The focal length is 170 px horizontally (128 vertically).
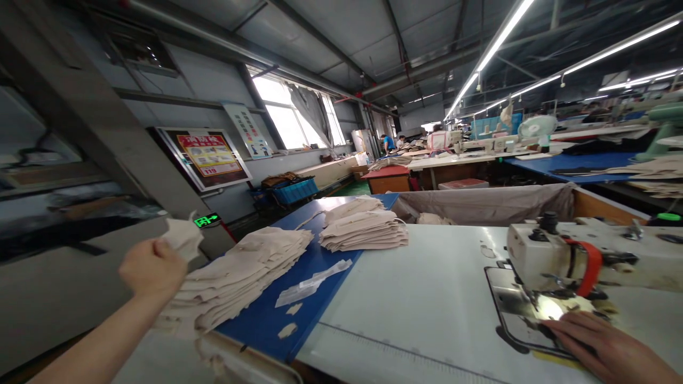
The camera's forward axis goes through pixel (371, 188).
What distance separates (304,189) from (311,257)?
229.2cm

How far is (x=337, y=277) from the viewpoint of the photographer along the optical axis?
0.460 m

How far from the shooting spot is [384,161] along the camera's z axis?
2613mm

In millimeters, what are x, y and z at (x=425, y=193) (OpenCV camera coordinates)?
(362, 45, 1158)

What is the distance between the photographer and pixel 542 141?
6.581 feet

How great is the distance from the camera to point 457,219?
116.9 centimetres

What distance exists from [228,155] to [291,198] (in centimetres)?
126.4

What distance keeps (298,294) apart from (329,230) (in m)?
0.226

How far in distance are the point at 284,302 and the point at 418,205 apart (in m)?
0.982

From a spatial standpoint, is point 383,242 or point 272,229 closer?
point 383,242

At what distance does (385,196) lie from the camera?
3.702ft

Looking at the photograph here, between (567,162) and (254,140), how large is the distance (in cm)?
395.4

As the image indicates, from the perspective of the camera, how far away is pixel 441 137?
9.417ft

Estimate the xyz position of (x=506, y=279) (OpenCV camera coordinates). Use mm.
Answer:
(305, 269, 385)

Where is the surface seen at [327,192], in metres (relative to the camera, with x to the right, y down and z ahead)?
(-0.976, 0.089, 3.862)

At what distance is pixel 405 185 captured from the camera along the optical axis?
1954 millimetres

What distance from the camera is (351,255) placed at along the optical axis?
21.89 inches

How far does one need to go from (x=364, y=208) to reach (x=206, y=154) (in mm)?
2725

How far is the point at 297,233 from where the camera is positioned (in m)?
0.638
